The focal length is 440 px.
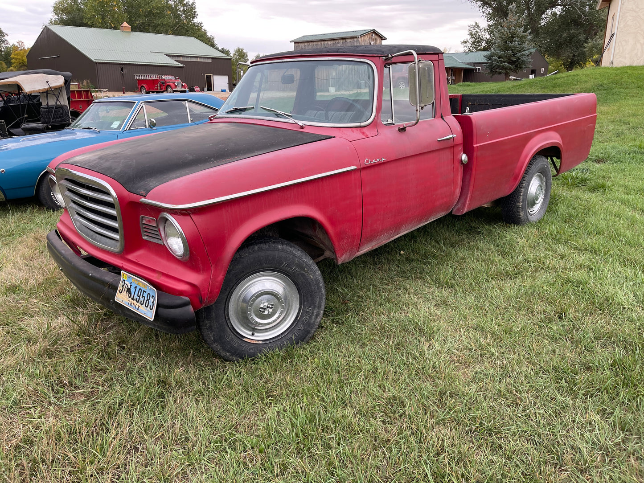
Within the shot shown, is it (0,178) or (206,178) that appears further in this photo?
(0,178)

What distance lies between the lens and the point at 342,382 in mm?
2654

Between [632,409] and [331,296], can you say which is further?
[331,296]

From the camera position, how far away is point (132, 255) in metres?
2.66

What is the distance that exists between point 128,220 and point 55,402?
1.12m

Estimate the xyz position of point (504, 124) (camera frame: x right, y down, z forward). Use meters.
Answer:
(1.73, -1.11, 4.21)

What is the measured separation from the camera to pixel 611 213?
16.5 ft

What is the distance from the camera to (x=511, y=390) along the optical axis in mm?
2578

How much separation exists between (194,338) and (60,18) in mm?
74395

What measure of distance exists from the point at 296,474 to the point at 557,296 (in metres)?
2.50

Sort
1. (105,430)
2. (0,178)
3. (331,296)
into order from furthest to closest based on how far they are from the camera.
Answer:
(0,178)
(331,296)
(105,430)

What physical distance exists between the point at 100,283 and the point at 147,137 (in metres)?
1.41

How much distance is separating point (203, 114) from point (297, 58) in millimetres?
3889

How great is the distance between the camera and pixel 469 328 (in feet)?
10.5

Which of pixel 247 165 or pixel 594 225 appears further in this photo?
pixel 594 225

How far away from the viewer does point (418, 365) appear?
2.79m

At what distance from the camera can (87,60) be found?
3716 cm

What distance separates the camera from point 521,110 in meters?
4.42

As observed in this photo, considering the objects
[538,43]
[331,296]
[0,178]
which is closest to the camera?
[331,296]

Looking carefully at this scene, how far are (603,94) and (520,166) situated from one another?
1291 cm

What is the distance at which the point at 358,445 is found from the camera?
223 cm

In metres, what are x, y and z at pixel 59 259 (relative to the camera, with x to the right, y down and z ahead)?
(-1.83, 0.13, 3.11)

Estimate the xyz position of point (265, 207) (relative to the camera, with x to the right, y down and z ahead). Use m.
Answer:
(-0.34, -0.20, 2.66)
